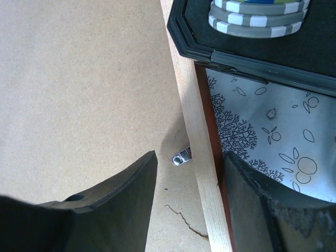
(1) For this frame, decide whether the end effector is aligned with the board located at column 71, row 79 to within 4 centimeters.
1: No
2: Yes
Solution: 1
(2) If the hand keeps moving straight where it points, how far until the fingertips are level with the board located at column 71, row 79?
1: 8.5 centimeters
2: 17.7 centimeters
3: 37.1 centimeters
Solution: 1
